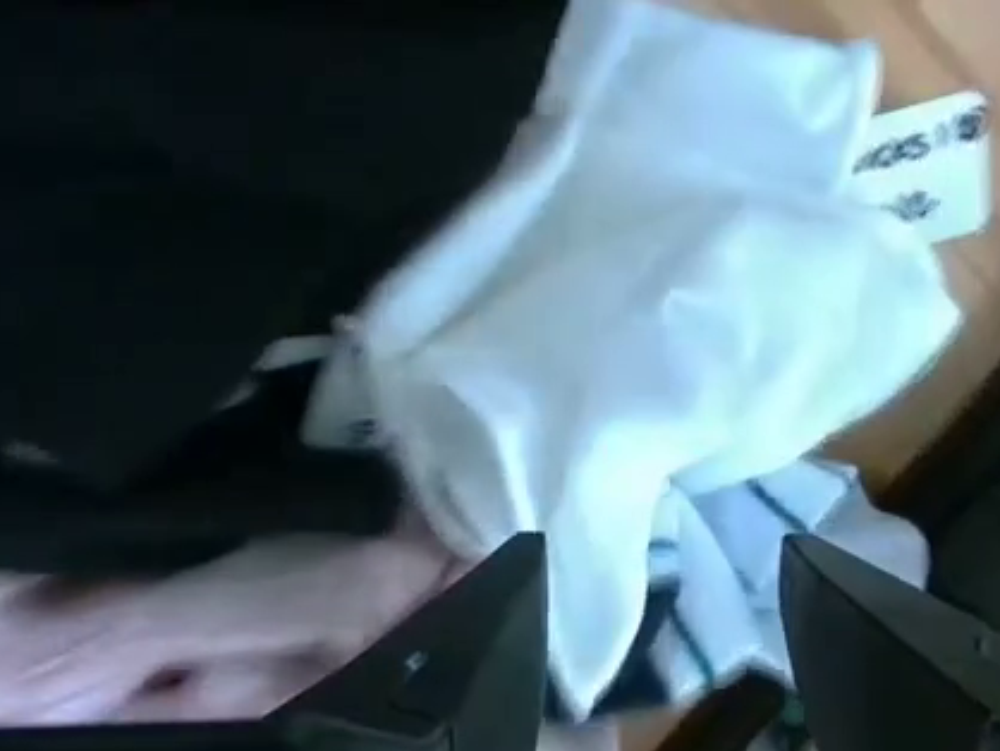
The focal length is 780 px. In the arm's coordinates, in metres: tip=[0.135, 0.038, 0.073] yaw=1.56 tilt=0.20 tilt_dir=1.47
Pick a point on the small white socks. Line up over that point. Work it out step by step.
Small white socks: at (642, 314)
Where the gripper would land: (620, 451)
Gap right in the image ≈ 0.007 m
Gap up in the image ≈ 0.024 m
Image right, in the arm's axes = (cos(yaw), sin(yaw)) = (cos(1.56), sin(1.56)) = (0.011, 1.000)
Image up, in the arm's axes = (-sin(yaw), cos(yaw)) = (-1.000, 0.011)
Move = gap right · image right + gap up · image up = 0.007 · (0.011, 1.000) + 0.024 · (-1.000, 0.011) = (-0.024, 0.007) m
New position = tip + move = (0.135, 0.038) + (-0.024, 0.007) = (0.111, 0.045) m
Length of the move = √((-0.024)² + 0.007²) = 0.025 m
Lined up already (within 0.02 m)? 0.025 ≥ 0.02, so no
